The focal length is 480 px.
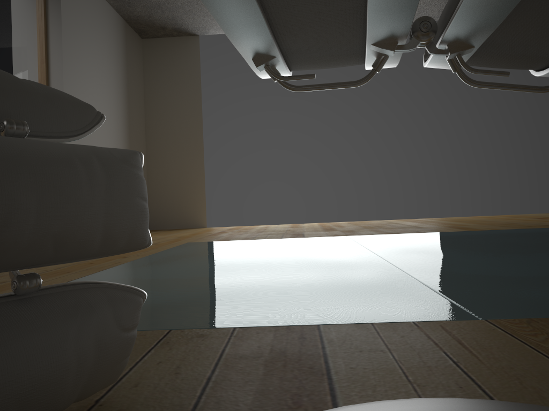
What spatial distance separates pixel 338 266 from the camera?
5.52 ft

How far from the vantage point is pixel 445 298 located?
3.50 feet

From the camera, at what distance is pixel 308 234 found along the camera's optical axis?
12.1 ft

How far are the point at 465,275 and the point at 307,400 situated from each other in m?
0.98

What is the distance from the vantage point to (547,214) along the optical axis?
17.9 ft

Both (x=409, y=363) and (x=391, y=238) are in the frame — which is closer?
(x=409, y=363)

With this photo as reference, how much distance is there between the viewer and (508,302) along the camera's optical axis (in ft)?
3.26

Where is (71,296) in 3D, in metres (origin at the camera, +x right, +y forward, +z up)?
(-0.22, 0.52, -0.11)

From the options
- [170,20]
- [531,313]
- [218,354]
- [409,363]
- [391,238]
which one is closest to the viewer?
[409,363]

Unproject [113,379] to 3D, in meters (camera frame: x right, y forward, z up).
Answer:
(-0.19, 0.55, -0.22)

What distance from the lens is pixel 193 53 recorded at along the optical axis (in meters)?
6.04

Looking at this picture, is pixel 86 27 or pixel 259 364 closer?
pixel 259 364

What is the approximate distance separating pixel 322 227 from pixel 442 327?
12.5ft

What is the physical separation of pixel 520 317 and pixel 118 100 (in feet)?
16.3

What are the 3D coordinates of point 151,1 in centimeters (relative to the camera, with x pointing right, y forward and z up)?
(-129, 502, 200)

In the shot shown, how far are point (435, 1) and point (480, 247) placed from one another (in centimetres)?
410

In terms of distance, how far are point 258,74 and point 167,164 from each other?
5.73m

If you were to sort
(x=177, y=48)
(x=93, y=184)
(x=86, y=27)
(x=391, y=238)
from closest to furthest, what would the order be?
(x=93, y=184)
(x=391, y=238)
(x=86, y=27)
(x=177, y=48)

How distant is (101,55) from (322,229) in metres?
2.79

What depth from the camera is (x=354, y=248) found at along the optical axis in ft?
7.67

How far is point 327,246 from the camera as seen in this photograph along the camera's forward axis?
2.52 m

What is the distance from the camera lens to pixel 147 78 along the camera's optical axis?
19.9 ft

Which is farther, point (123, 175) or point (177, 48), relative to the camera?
point (177, 48)
